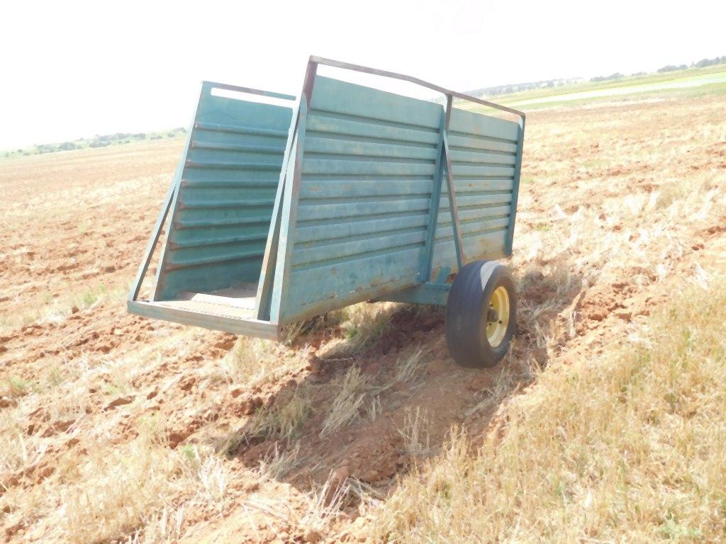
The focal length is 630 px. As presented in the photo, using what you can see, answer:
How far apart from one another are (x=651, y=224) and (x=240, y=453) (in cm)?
437

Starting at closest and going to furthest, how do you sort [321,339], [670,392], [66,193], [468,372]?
[670,392]
[468,372]
[321,339]
[66,193]

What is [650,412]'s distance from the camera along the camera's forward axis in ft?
10.4

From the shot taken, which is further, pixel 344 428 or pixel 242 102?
pixel 242 102

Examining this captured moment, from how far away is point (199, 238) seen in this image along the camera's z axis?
14.3 ft

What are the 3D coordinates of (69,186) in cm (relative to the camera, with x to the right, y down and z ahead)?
(-1287, -374, 2762)

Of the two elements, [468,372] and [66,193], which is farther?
[66,193]

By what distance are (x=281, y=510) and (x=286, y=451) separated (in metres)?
0.56

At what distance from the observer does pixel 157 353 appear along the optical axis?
17.6 ft

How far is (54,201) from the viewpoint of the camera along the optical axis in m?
21.2

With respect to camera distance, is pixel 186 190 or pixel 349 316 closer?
pixel 186 190

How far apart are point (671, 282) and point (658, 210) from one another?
217cm

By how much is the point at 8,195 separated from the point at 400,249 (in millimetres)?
26943

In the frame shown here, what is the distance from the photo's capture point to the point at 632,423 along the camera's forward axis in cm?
307

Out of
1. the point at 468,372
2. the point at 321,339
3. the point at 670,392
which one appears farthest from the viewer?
the point at 321,339

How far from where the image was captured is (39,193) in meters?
25.6

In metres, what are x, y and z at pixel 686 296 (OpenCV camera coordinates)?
(2.11, 0.16, 4.11)

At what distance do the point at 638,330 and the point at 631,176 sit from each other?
6.13m

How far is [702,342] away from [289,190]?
8.01 feet

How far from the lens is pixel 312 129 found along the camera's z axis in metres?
3.25

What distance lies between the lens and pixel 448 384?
13.0ft

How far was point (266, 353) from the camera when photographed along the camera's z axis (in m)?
4.91

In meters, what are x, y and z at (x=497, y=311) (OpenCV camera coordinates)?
(0.91, 0.27, 4.27)
